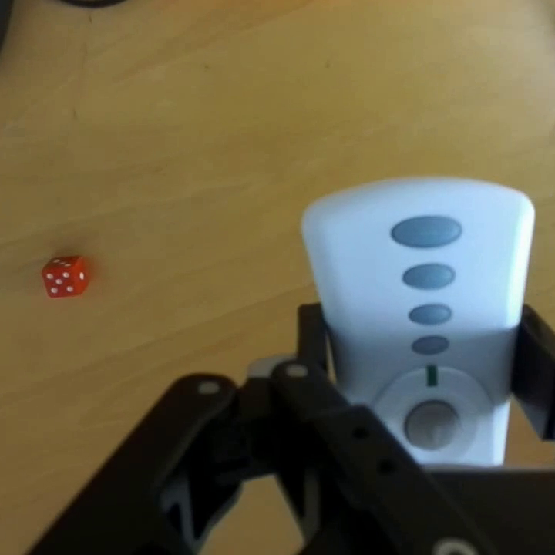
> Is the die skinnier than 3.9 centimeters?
yes
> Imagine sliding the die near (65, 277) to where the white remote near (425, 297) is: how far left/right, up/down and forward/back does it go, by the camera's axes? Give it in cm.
14.4 centimeters to the right, 0.6 centimeters down and 12.5 centimeters back
